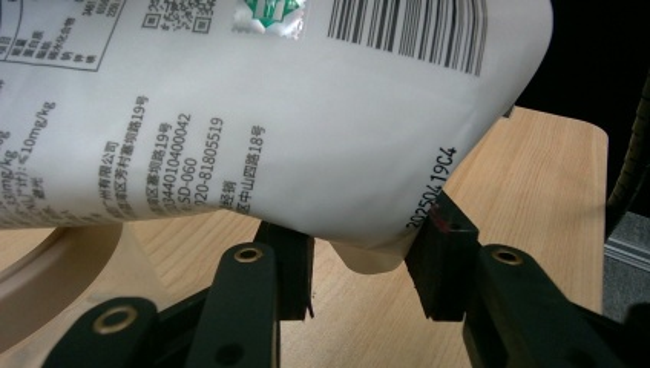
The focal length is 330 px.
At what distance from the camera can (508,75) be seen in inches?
2.40

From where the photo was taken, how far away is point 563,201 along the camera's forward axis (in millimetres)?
237

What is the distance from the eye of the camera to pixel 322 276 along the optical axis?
19.1cm

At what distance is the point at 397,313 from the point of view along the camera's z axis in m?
0.172

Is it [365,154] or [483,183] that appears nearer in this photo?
[365,154]

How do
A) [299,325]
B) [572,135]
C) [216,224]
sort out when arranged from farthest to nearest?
[572,135] > [216,224] > [299,325]

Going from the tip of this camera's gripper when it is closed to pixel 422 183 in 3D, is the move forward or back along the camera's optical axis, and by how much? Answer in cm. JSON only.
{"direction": "back", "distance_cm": 4.7}

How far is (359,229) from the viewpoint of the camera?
0.071 m

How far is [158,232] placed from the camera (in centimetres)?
22.0

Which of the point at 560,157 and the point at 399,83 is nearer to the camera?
the point at 399,83

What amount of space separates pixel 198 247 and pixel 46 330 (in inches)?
4.69

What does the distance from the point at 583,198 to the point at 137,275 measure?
28.3cm

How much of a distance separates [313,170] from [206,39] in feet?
0.098

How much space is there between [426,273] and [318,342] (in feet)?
0.335

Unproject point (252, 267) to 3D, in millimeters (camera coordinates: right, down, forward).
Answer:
(-14, 16, 65)

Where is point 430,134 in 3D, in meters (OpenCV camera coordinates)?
(0.020, -0.009, 0.062)

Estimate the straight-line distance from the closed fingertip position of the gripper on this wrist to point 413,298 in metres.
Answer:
0.093

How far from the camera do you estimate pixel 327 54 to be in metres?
0.058

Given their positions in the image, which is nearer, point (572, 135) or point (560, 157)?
point (560, 157)

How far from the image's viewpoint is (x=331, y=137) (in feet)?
0.196

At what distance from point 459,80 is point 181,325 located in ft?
0.227

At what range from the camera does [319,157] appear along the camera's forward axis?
0.198ft

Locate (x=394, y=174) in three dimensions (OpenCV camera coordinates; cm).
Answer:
(1.3, -0.2, 6.4)

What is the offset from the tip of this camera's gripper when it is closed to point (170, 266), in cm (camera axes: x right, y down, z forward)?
(-10.2, 4.2, 8.5)

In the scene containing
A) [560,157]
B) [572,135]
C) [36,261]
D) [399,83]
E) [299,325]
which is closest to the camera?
[399,83]

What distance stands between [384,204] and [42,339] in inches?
3.95

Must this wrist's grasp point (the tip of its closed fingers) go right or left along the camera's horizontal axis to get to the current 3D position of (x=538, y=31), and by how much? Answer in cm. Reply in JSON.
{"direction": "right", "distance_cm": 2.9}
